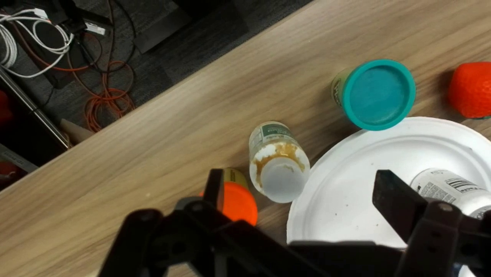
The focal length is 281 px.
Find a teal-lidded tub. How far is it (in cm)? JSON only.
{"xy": [377, 96], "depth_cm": 20.6}
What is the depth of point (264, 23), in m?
1.236
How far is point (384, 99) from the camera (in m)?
0.206
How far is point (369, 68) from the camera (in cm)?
19.9
